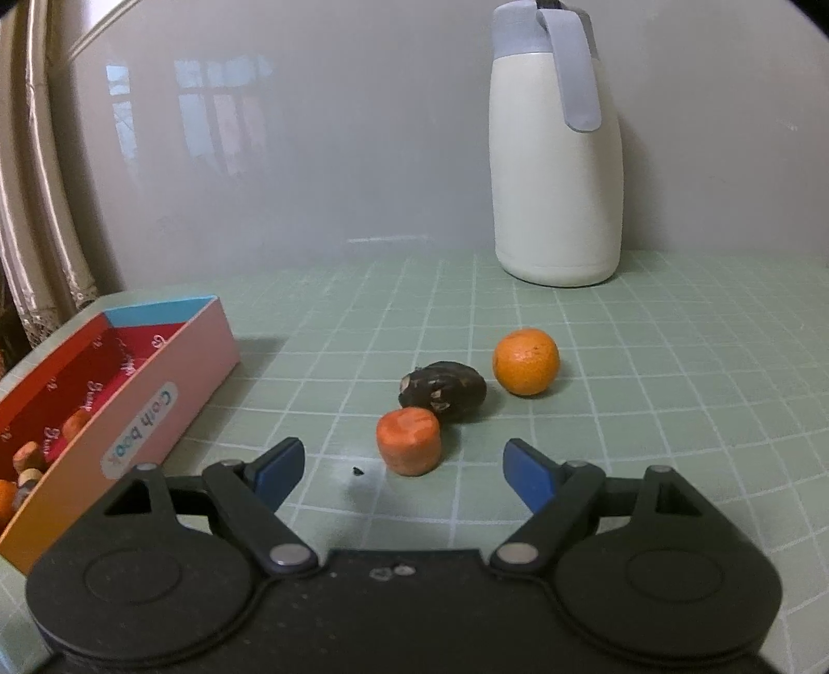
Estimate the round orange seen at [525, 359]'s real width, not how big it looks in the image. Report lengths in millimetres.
about 37 mm
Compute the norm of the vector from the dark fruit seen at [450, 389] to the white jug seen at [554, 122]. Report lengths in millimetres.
about 224 mm
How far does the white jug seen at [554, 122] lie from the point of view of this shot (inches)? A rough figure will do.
about 10 in
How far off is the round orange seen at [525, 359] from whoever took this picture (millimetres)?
about 194 mm
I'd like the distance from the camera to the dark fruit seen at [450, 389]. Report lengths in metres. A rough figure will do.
about 0.18 m
